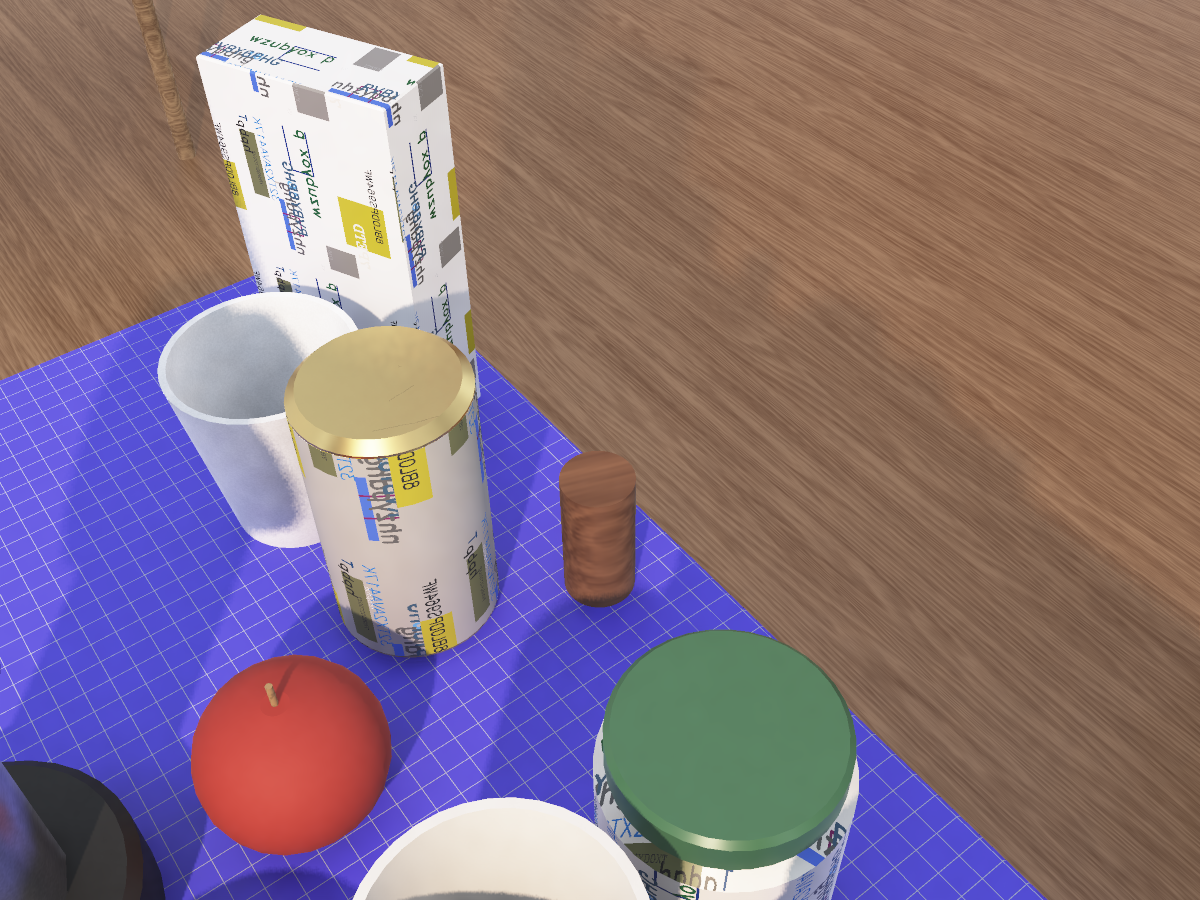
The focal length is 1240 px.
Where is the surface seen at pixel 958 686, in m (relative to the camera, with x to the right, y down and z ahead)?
(0.361, 0.238, 1.249)

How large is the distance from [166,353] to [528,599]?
0.576ft

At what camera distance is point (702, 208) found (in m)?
1.834

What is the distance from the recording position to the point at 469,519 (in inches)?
17.86

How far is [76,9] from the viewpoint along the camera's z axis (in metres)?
2.306

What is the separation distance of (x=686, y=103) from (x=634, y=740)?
1815 mm

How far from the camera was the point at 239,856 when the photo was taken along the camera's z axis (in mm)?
436

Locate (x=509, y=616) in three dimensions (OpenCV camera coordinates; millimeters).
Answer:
(-37, 68, 508)

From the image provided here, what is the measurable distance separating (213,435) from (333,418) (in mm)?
83

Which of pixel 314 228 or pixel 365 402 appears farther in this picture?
pixel 314 228

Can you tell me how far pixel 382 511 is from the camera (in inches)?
16.81

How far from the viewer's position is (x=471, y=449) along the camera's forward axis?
436mm

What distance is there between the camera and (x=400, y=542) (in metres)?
0.439

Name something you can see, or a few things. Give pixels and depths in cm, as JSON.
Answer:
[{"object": "jar", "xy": [727, 770], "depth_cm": 34.6}, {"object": "box", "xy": [343, 174], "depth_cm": 48.3}]

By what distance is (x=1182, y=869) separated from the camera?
3.648 feet

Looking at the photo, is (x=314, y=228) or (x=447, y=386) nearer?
(x=447, y=386)

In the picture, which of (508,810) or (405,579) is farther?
(405,579)

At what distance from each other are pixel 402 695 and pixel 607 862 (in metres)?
0.179
